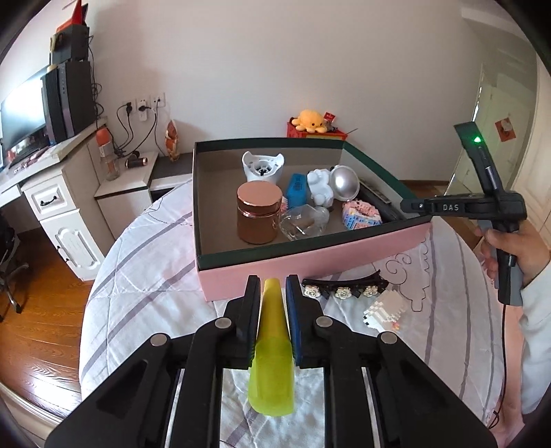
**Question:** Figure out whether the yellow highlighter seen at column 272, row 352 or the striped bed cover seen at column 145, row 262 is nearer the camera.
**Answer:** the yellow highlighter

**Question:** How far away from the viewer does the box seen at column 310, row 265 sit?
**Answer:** 186mm

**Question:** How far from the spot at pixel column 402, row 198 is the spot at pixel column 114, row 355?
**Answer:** 390mm

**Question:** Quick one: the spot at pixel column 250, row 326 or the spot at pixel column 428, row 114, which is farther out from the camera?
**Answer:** the spot at pixel column 428, row 114

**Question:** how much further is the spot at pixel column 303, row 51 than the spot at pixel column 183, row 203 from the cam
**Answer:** 655mm

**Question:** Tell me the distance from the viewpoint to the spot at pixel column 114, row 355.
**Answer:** 117mm

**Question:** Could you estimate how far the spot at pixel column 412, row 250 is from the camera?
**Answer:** 244mm

